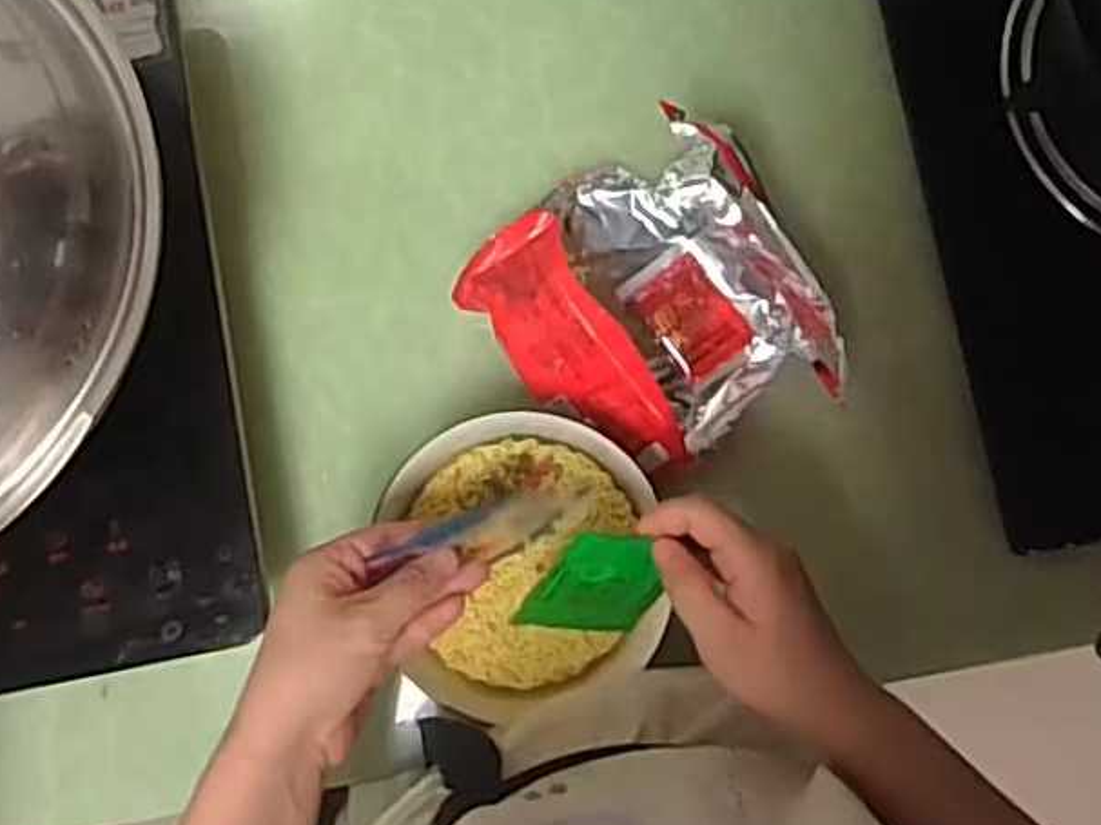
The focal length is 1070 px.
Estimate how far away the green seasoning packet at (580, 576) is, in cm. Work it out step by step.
Edges: (528, 592), (662, 592)
Real size: about 6.0 cm
Size in the image = 662 - 528 = 134 px
Distance from the camera = focal length * real size / size in the image = 1070 * 6.0 / 134 = 47.9 cm
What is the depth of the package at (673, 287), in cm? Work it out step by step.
Edges: (555, 188), (733, 427)
Real size: about 16.2 cm
Size in the image = sqrt((733 - 555)^2 + (427 - 188)^2) = 298 px
Distance from the camera = focal length * real size / size in the image = 1070 * 16.2 / 298 = 58.2 cm
